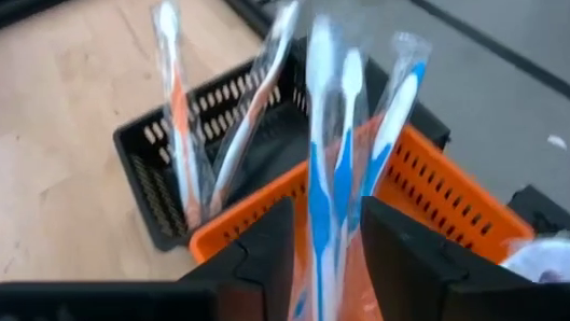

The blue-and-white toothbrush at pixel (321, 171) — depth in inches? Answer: 8.1 inches
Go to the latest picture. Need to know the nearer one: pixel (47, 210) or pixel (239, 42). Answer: Pixel (47, 210)
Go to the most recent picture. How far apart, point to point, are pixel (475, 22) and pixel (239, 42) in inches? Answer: 62.5 inches
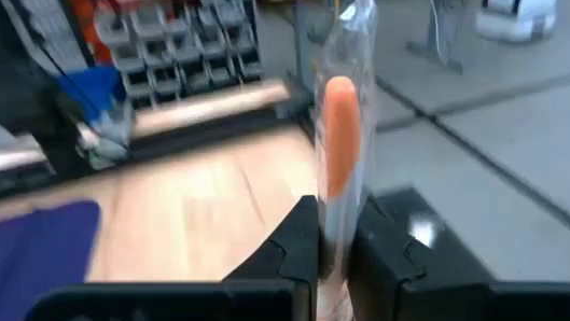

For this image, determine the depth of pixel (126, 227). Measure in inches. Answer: 17.4 inches
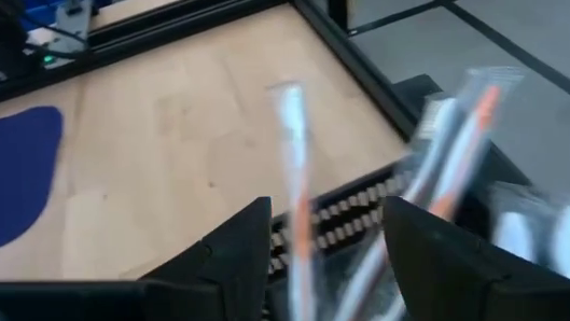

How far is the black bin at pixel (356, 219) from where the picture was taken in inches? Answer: 9.3 inches
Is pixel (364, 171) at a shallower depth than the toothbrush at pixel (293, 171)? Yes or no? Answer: No
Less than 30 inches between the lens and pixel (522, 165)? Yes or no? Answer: No
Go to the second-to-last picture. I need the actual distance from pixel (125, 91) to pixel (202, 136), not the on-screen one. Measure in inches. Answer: 69.5 inches
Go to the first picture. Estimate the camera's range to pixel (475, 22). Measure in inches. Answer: 61.7 inches
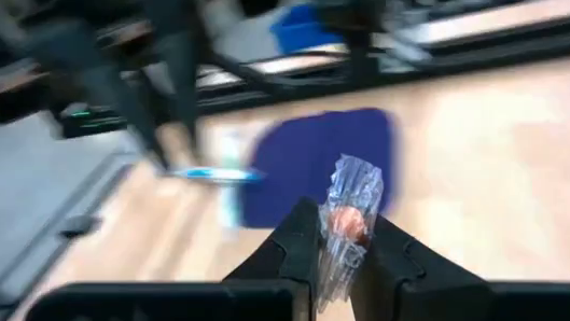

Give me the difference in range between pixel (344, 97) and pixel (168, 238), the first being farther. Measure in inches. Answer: 3.9 inches
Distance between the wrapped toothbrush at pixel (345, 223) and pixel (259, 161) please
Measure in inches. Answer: 14.5 inches
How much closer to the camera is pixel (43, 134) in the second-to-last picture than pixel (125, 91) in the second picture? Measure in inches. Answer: 66.8 inches
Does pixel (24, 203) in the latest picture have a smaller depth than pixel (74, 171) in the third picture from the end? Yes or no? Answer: No
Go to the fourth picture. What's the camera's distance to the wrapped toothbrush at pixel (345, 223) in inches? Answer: 3.2 inches
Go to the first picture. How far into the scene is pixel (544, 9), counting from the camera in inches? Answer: 61.1 inches
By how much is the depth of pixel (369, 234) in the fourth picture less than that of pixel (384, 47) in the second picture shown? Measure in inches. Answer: 121.4 inches
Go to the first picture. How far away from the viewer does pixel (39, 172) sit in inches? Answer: 12.7 inches
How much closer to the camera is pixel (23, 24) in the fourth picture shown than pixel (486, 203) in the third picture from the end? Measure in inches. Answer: 53.9 inches
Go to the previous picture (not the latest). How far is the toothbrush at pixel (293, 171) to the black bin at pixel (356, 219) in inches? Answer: 2.3 inches
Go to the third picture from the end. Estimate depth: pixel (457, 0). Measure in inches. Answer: 104.6 inches
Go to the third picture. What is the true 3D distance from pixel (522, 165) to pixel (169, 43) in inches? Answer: 48.3 inches
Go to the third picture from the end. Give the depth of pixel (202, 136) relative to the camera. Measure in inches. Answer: 22.4 inches
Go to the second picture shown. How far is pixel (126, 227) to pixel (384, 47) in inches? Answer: 123.8 inches
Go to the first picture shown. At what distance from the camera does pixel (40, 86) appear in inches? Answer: 15.3 inches
